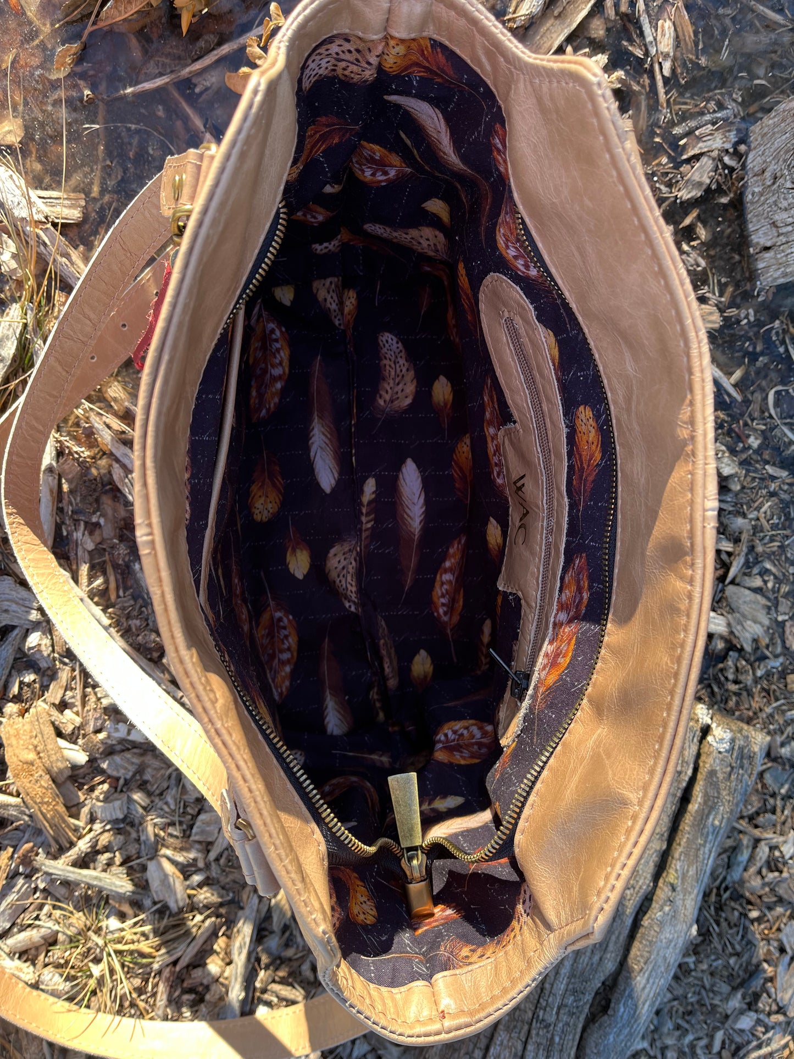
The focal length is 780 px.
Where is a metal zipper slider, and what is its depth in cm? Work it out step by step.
Position in the image: (412, 845)
Edge pixels: (401, 772), (421, 919)
Apparent span = sqrt((421 - 401)^2 + (919 - 772)^2) = 148 px
Physical span: about 5.0 cm
Depth = focal length * physical span / apparent span = 780 * 5.0 / 148 = 26.4 cm
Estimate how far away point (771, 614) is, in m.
0.35
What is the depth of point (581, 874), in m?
0.22
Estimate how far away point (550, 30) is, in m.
0.34
